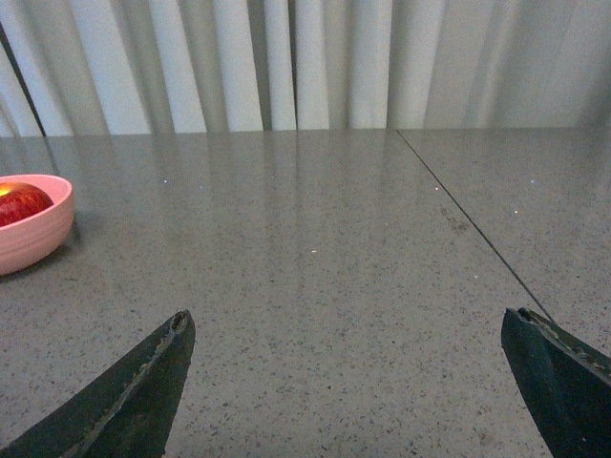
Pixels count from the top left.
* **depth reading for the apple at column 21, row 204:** 0.311 m
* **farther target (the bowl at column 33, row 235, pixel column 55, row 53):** pixel column 55, row 53
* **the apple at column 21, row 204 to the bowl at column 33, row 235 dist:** 0.034 m
